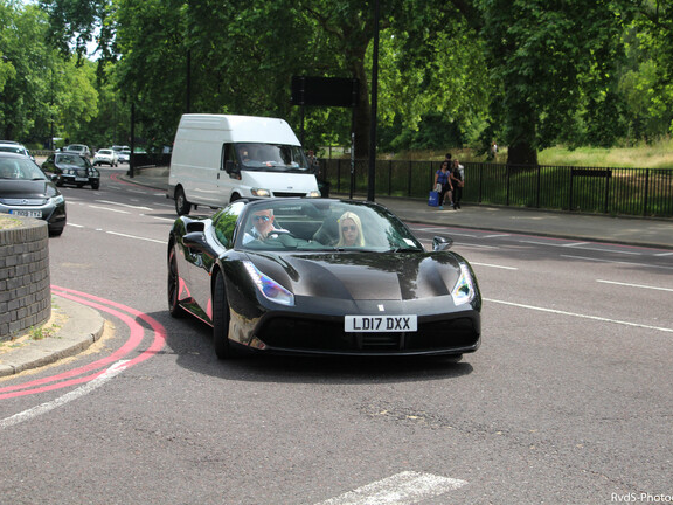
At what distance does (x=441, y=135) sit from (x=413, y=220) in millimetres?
48139

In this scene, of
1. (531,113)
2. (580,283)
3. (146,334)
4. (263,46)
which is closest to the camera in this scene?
(146,334)

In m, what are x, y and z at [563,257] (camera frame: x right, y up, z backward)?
(4.22, -0.10, -17.47)

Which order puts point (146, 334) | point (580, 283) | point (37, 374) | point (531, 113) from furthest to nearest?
point (531, 113), point (580, 283), point (146, 334), point (37, 374)

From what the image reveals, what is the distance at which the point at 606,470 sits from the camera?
15.2 feet

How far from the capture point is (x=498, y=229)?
25.2 meters

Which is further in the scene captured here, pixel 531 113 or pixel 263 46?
pixel 263 46

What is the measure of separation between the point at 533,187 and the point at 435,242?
24867mm

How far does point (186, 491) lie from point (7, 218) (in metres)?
5.36

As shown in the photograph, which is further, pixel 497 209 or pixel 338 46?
pixel 338 46

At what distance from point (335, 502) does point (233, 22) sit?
3796 centimetres

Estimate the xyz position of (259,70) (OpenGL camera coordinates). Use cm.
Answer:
(-339, 805, -4160)

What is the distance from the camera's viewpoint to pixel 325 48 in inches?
1653

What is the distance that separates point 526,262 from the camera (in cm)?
1610

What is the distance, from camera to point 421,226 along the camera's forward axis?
1037 inches

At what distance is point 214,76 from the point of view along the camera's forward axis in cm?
4936

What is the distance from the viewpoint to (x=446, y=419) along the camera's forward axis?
18.4 feet

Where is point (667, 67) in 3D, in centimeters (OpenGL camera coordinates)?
(1156, 646, -3290)

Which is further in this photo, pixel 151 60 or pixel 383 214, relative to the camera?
pixel 151 60

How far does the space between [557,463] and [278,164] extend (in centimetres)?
1987

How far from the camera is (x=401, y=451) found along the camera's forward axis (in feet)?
16.2

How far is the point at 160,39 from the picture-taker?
1880 inches

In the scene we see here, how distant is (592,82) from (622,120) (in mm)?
4220
